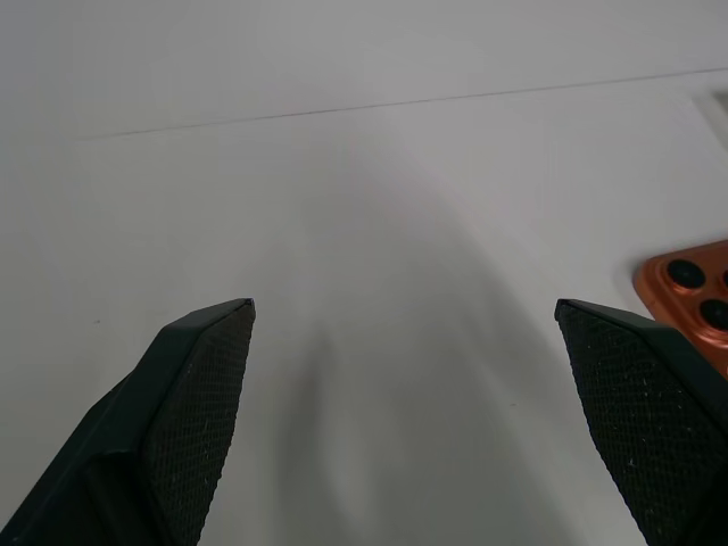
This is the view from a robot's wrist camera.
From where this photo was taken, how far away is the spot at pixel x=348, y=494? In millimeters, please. About 137 millimeters from the camera.
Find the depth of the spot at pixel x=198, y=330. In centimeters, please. Maybe 7.4 centimeters.
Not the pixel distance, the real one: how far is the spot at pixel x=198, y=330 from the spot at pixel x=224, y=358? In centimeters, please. About 1.1 centimeters.
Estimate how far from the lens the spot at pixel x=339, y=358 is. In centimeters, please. The depth is 16.6 centimeters.
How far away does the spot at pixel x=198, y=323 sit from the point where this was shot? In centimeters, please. 7.7 centimeters or so.
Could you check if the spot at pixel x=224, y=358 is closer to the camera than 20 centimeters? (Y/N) Y
